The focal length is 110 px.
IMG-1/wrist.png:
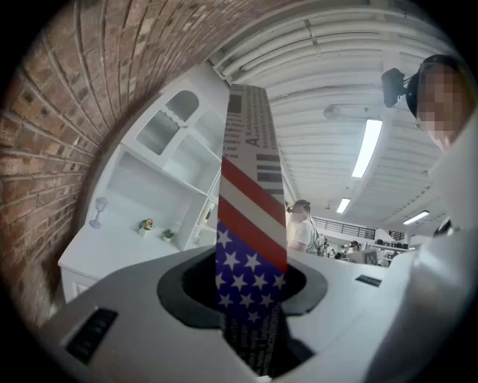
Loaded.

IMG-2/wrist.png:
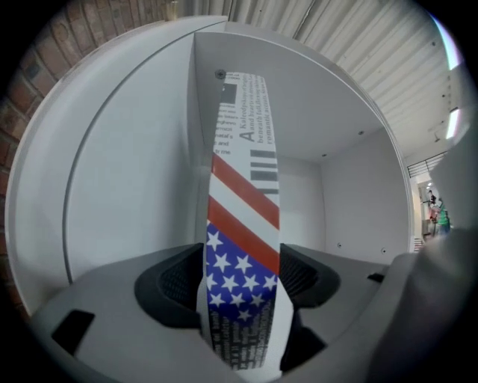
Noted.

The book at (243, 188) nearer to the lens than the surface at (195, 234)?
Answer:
yes
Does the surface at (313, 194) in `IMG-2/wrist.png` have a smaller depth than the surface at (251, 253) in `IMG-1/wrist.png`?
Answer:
no
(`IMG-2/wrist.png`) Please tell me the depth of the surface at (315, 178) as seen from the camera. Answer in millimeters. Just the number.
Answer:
323
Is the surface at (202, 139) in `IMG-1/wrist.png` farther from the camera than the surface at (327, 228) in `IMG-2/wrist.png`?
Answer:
yes
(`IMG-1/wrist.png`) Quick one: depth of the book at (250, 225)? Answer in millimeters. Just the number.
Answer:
68
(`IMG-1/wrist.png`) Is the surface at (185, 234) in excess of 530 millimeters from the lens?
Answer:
yes
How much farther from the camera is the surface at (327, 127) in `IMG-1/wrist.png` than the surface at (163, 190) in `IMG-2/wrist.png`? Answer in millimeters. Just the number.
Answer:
1322
